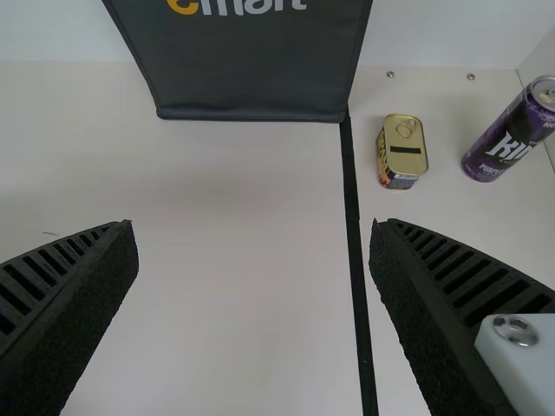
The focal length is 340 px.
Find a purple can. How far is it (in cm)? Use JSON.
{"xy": [508, 139], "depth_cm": 41.7}
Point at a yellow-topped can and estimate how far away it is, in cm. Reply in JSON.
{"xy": [402, 147], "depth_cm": 47.1}
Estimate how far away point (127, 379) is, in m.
0.386
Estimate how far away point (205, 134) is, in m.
0.532
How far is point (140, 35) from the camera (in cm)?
41.0
